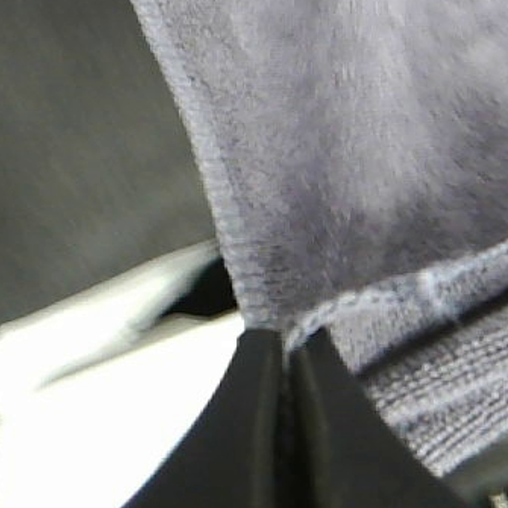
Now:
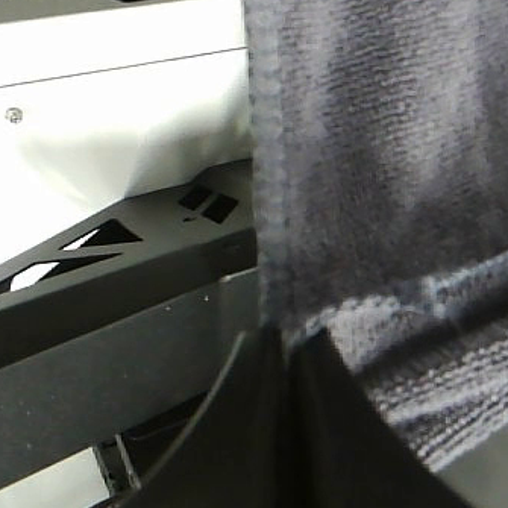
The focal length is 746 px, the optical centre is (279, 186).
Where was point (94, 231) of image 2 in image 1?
hidden
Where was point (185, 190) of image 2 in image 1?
hidden
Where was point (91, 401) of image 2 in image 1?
out of view
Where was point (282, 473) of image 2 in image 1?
on the gripper
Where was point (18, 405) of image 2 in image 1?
out of view
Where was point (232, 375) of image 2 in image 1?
on the gripper
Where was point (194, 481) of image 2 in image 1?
on the gripper
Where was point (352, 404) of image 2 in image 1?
on the gripper
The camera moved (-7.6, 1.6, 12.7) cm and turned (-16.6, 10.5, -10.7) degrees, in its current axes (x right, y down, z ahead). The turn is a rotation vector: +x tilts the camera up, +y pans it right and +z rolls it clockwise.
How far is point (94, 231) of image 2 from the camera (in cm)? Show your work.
In image 1: hidden, so can't triangulate
Depth by eye ≈ 37.7 cm
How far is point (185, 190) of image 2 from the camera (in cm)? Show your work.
In image 1: hidden, so can't triangulate
Depth by eye ≈ 43.8 cm
